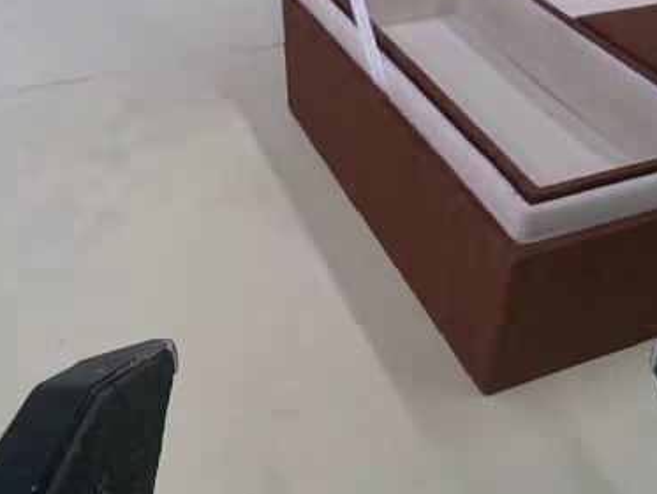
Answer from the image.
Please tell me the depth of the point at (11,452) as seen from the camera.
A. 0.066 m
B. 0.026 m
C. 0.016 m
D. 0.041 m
A. 0.066 m
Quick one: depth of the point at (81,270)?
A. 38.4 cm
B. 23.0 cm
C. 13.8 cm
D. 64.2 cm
B. 23.0 cm
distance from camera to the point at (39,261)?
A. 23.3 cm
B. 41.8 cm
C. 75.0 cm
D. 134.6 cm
A. 23.3 cm
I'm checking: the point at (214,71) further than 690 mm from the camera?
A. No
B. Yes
A. No
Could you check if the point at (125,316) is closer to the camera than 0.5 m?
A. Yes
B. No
A. Yes
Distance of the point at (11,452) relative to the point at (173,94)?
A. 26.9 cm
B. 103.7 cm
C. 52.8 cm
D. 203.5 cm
A. 26.9 cm
